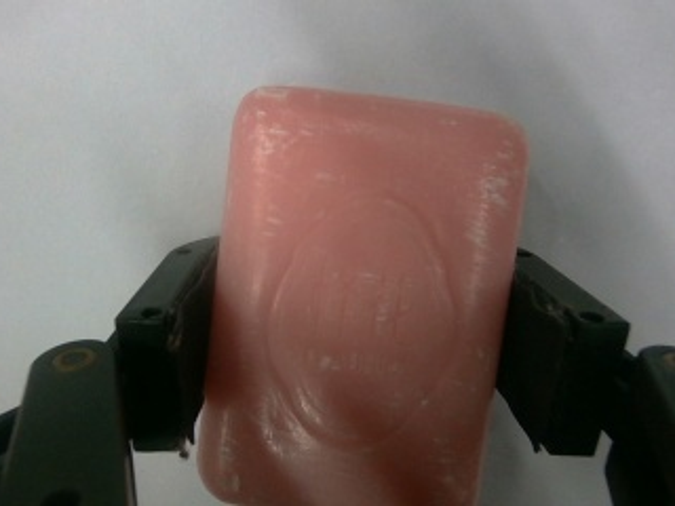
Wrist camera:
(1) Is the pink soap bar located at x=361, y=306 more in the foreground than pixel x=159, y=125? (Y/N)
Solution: Y
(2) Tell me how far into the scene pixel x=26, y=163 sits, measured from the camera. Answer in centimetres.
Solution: Somewhere near 10.1 centimetres.
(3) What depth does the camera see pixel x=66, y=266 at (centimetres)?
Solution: That's 10.4 centimetres.
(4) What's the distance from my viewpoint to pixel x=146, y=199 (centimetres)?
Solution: About 10.4 centimetres from the camera.
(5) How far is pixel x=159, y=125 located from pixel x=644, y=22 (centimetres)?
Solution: roughly 11.3 centimetres
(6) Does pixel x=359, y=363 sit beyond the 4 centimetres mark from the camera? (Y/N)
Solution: Y
